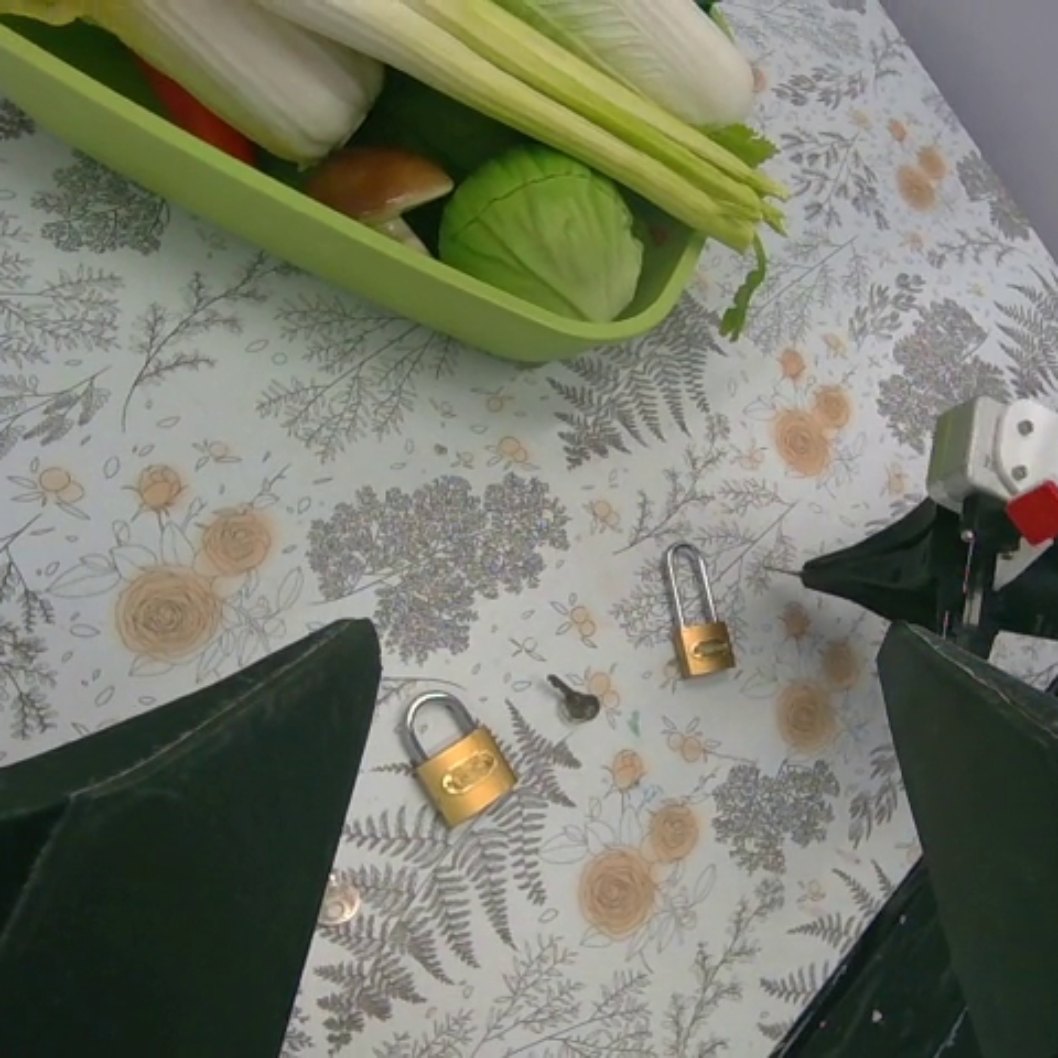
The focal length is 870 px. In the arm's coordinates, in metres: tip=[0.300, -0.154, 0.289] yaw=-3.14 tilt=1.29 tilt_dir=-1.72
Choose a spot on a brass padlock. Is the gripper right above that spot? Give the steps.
Brass padlock: at (466, 776)
Spot straight below the gripper: (352, 781)
Gap right in the image ≈ 0.047 m
Gap up in the image ≈ 0.004 m
Image right, in the arm's axes = (cos(yaw), sin(yaw)) = (cos(-3.14), sin(-3.14)) = (-1.000, -0.002)
Image up, in the arm's axes = (-sin(yaw), cos(yaw)) = (0.002, -1.000)
Move = gap right × image right + gap up × image up = 0.047 × (-1.000, -0.002) + 0.004 × (0.002, -1.000) = (-0.047, -0.004) m
Goal = tip + move = (0.300, -0.154) + (-0.047, -0.004) = (0.253, -0.158) m
Length of the move = √((-0.047)² + (-0.004)²) = 0.047 m
Lined up (within 0.02 m)? 0.047 ≥ 0.02, so no
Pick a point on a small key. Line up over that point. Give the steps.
Small key: at (578, 706)
Spot straight below the gripper: (352, 781)
Gap right in the image ≈ 0.102 m
Gap up in the image ≈ 0.041 m
Image right, in the arm's axes = (cos(yaw), sin(yaw)) = (cos(-3.14), sin(-3.14)) = (-1.000, -0.002)
Image up, in the arm's axes = (-sin(yaw), cos(yaw)) = (0.002, -1.000)
Move = gap right × image right + gap up × image up = 0.102 × (-1.000, -0.002) + 0.041 × (0.002, -1.000) = (-0.102, -0.041) m
Goal = tip + move = (0.300, -0.154) + (-0.102, -0.041) = (0.198, -0.195) m
Length of the move = √((-0.102)² + (-0.041)²) = 0.110 m
Lined up before the move (within 0.02 m)? 0.110 ≥ 0.02, so no
